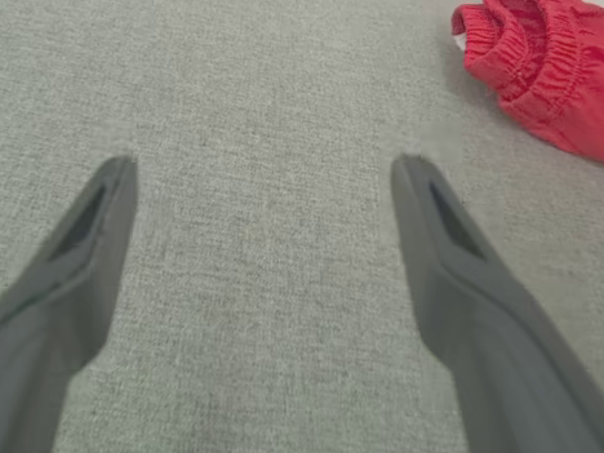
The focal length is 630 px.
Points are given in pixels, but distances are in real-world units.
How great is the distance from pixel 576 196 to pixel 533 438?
24.7 centimetres

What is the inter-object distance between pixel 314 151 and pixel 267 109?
0.098 ft

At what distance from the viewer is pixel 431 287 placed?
0.089 metres

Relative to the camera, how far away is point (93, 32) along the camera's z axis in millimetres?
274

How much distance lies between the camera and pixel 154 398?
0.600 ft

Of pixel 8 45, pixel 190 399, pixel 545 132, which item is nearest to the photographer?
pixel 190 399

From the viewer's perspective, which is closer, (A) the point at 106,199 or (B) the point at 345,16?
(A) the point at 106,199

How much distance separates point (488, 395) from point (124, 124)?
197 millimetres

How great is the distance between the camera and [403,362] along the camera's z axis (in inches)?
8.33

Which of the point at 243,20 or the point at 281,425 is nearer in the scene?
the point at 281,425

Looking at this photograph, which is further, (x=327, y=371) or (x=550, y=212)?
(x=550, y=212)

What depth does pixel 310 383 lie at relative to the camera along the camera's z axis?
199 mm

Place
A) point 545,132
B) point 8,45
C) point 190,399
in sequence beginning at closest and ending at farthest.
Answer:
point 190,399 < point 8,45 < point 545,132

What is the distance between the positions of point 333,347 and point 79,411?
80 millimetres

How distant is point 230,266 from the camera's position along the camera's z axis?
213 mm

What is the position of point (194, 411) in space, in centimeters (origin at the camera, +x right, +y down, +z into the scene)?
(-3.1, 5.3, 18.4)

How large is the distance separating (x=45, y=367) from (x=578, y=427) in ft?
0.192

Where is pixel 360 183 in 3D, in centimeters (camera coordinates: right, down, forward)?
(2.4, -1.8, 25.5)

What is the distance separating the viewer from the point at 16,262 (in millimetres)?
193

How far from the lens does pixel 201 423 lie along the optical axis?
183mm

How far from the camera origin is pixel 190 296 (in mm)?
203

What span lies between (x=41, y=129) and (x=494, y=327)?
0.649 feet

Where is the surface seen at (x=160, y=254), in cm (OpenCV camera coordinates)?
(-4.7, 0.9, 20.9)
